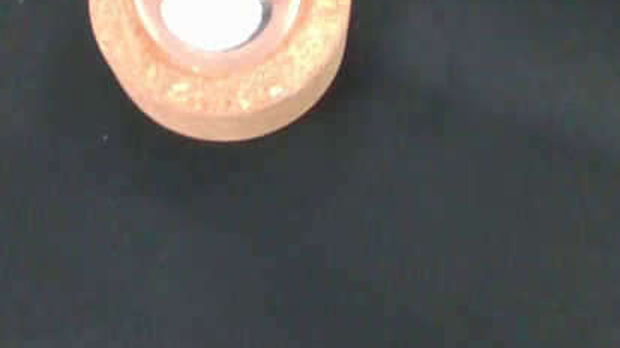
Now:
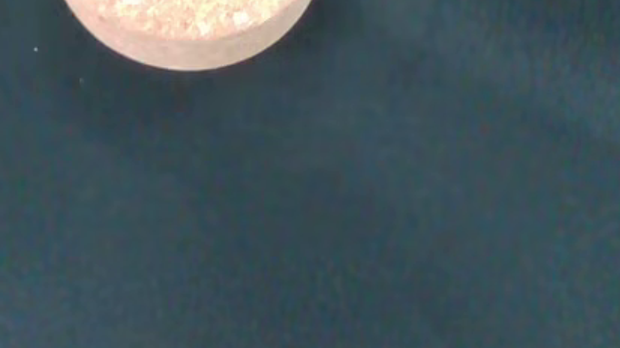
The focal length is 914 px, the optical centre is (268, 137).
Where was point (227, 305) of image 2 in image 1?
[293, 344]
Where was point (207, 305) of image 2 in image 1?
[276, 346]
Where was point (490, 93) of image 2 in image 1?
[511, 129]
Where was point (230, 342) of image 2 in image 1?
out of view
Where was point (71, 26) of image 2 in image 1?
[133, 114]
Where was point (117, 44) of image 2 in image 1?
[173, 124]
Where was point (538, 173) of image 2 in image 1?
[564, 197]
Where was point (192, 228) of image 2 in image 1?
[256, 279]
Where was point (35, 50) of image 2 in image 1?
[105, 138]
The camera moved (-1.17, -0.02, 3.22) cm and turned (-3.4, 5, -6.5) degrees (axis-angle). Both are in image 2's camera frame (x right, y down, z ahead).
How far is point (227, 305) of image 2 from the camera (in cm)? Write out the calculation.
Match in image 1: (293, 344)
Lens distortion: small
Without the rotation = (293, 344) rotated by (3.4, -5, 6.5) degrees = (193, 285)
Shift in x = 193 - 227 = -34 px
Pixels from centre = 193 - 268 = -75 px
Depth = (focal length × move right - pixels from centre × move ahead) / shift = (914 × (-1.17) - (-75) × 3.22) / (-34) = (-1069.38 - (-241.5)) / (-34) = -827.88 / (-34) = 24.3 cm
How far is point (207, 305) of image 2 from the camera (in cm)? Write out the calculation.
Match in image 1: (276, 346)
Lens distortion: small
Without the rotation = (276, 346) rotated by (3.4, -5, 6.5) degrees = (176, 286)
Shift in x = 176 - 207 = -31 px
Pixels from centre = 176 - 268 = -92 px
Depth = (focal length × move right - pixels from centre × move ahead) / shift = (914 × (-1.17) - (-92) × 3.22) / (-31) = (-1069.38 - (-296.24)) / (-31) = -773.14 / (-31) = 24.9 cm
